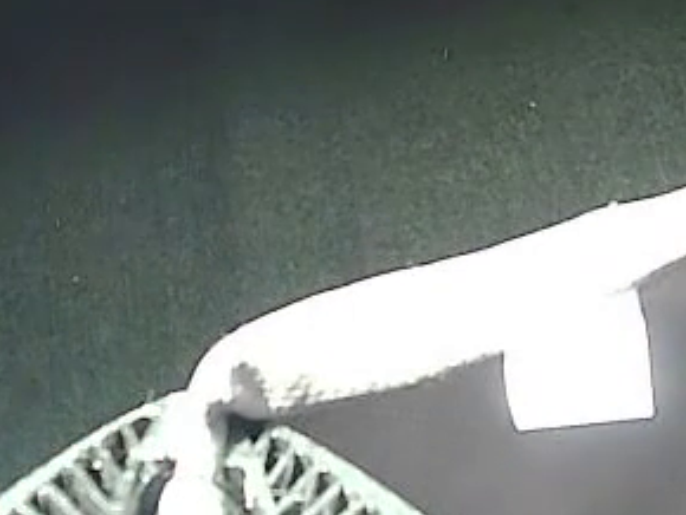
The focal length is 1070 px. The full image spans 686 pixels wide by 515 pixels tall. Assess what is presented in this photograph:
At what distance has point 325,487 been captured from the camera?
11.0 centimetres

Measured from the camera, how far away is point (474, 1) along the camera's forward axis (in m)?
0.30

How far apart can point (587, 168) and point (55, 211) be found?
15.0cm

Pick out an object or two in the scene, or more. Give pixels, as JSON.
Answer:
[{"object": "small white label", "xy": [573, 383]}]

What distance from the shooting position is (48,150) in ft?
1.04

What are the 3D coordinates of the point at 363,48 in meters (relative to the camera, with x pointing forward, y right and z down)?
(0.302, 0.006, -0.059)

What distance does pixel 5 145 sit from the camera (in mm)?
319

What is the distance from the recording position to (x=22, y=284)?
30.7 centimetres

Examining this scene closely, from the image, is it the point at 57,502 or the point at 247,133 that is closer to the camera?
the point at 57,502

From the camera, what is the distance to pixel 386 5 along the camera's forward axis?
30.4 cm

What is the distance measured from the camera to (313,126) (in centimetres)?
29.9

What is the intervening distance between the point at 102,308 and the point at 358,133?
0.09 metres

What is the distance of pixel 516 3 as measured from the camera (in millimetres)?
296

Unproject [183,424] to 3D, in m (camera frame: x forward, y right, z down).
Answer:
(0.123, -0.018, 0.019)

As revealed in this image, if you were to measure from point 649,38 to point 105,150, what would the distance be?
15.4 cm

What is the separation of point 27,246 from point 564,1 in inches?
6.54

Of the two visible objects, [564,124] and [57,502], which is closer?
[57,502]
